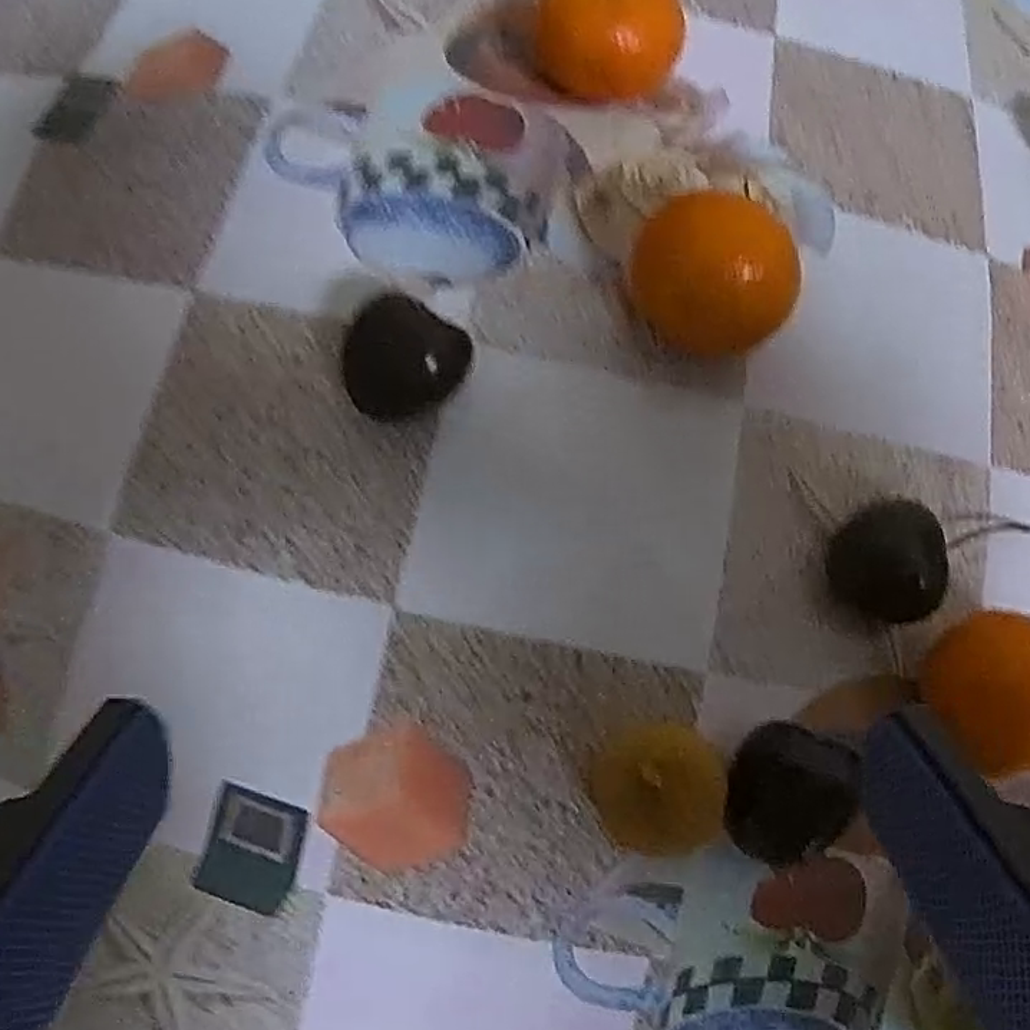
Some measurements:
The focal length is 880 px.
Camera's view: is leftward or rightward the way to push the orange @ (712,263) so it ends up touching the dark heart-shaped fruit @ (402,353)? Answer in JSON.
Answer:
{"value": "leftward"}
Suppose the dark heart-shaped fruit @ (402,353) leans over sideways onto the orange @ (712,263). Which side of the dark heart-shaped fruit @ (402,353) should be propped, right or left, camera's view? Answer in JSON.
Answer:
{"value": "right"}
